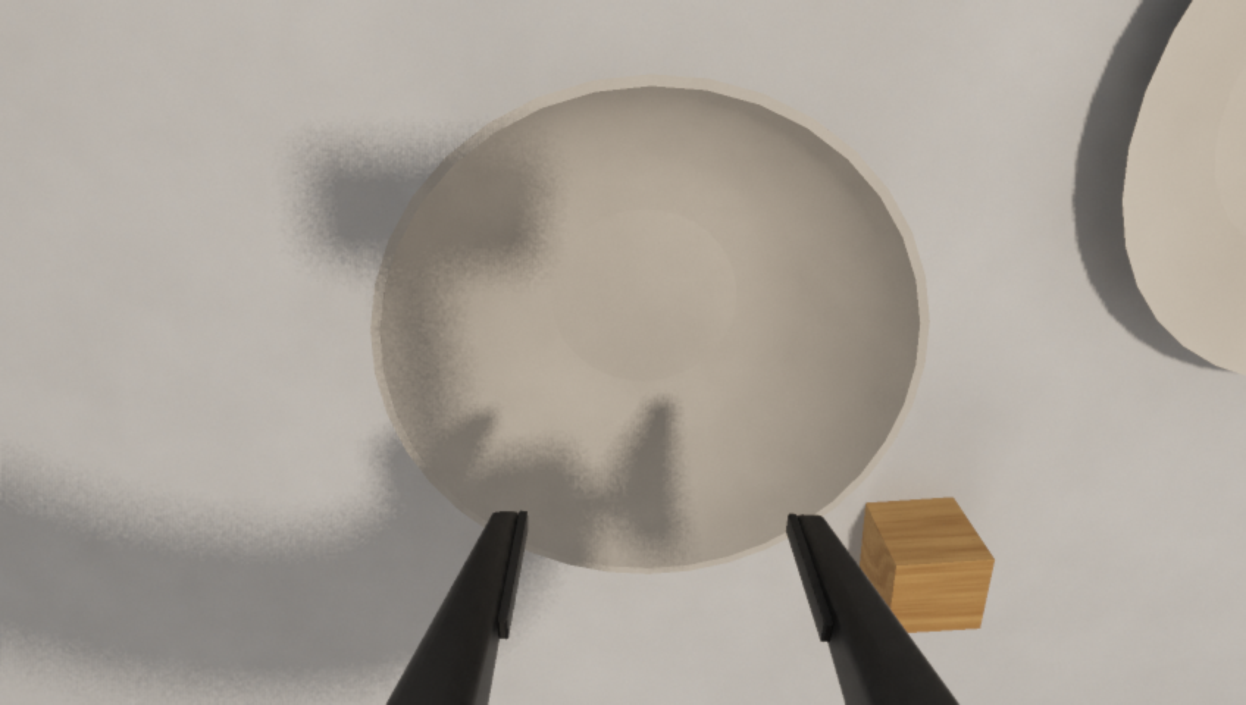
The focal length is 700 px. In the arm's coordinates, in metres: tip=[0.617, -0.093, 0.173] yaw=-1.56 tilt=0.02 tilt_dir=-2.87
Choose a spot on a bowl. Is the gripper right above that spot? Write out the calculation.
Bowl: pixel (650, 322)
Where the gripper would land: (641, 305)
Error right in the picture ~ 0.004 m
Error up in the picture ~ -0.008 m
Picture right, in the arm's axes = (cos(yaw), sin(yaw)) = (cos(-1.56), sin(-1.56)) = (0.011, -1.000)
Picture up, in the arm's axes = (-sin(yaw), cos(yaw)) = (1.000, 0.011)
Move = error right * picture right + error up * picture up = 0.004 * (0.011, -1.000) + (-0.008) * (1.000, 0.011) = (-0.008, -0.004) m
New position = tip + move = (0.617, -0.093) + (-0.008, -0.004) = (0.609, -0.097) m
Distance to move = sqrt((-0.008)**2 + (-0.004)**2) = 0.009 m
Lined up (within 0.02 m)? 0.009 < 0.02, so yes
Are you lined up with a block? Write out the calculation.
Block: pixel (926, 563)
Where the gripper would land: (641, 305)
Error right in the picture ~ 0.123 m
Error up in the picture ~ -0.102 m
Picture right, in the arm's axes = (cos(yaw), sin(yaw)) = (cos(-1.56), sin(-1.56)) = (0.011, -1.000)
Picture up, in the arm's axes = (-sin(yaw), cos(yaw)) = (1.000, 0.011)
Move = error right * picture right + error up * picture up = 0.123 * (0.011, -1.000) + (-0.102) * (1.000, 0.011) = (-0.101, -0.124) m
New position = tip + move = (0.617, -0.093) + (-0.101, -0.124) = (0.516, -0.217) m
Distance to move = sqrt((-0.101)**2 + (-0.124)**2) = 0.160 m
Lined up (within 0.02 m)? 0.160 >= 0.02, so no
